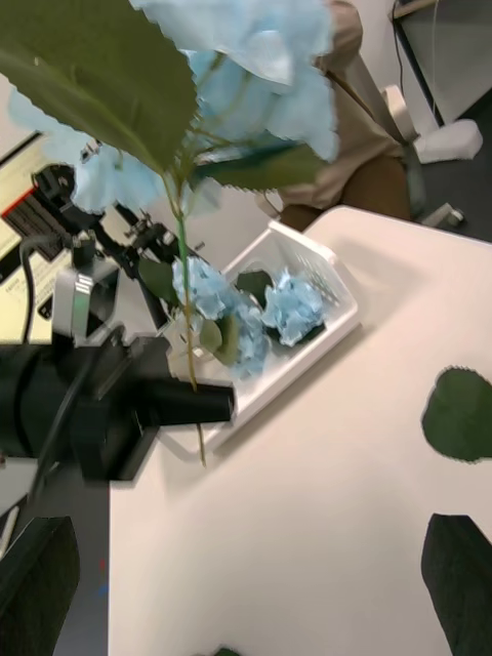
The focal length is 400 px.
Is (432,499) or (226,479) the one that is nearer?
(432,499)

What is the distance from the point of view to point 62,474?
2959 mm

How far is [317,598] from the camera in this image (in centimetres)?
38.8

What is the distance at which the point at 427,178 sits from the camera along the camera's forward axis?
2.210 m

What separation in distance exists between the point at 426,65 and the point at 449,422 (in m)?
2.306

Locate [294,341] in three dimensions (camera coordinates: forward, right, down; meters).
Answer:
(0.654, 0.087, 0.020)

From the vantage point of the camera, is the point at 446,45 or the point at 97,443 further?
the point at 446,45

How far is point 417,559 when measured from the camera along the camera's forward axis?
35.3 centimetres

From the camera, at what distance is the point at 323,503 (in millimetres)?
451

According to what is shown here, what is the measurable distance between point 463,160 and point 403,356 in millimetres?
2067

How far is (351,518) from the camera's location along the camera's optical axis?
41.9 cm

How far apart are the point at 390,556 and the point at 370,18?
2272 millimetres

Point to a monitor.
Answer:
(31, 206)

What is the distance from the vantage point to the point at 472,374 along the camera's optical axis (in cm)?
38.5

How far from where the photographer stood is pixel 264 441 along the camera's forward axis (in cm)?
57.6

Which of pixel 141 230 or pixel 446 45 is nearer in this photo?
pixel 141 230

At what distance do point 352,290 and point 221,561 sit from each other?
0.389 m

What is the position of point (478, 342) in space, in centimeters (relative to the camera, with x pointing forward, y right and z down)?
(45.5, 27.0, 1.5)
